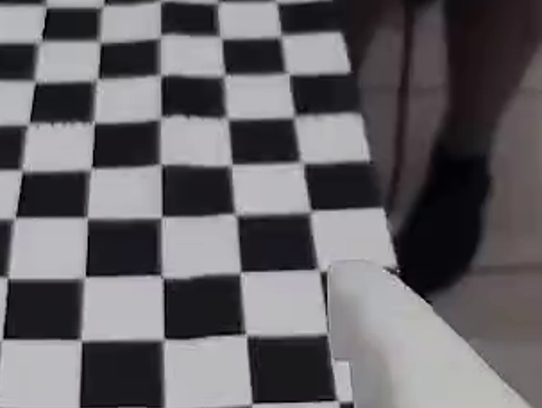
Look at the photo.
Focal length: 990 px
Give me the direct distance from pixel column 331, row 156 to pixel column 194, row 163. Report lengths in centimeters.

4.0 centimetres

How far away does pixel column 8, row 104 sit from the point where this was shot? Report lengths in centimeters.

29.3 centimetres

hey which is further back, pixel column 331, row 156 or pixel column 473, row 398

pixel column 331, row 156

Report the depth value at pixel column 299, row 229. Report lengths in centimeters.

26.7 centimetres

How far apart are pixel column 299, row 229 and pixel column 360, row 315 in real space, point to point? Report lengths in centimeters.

15.8 centimetres

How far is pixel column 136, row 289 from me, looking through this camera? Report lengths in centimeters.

24.9 centimetres

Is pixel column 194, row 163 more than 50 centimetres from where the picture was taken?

no

